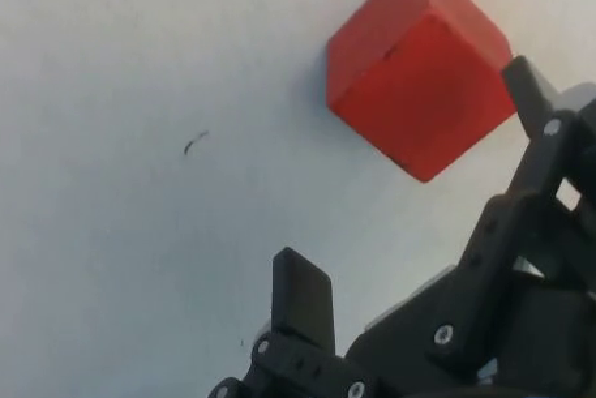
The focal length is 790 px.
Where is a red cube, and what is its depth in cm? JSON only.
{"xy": [419, 68], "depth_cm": 26.2}
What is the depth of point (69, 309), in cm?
41.7
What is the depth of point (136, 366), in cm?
44.4
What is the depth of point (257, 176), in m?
0.356
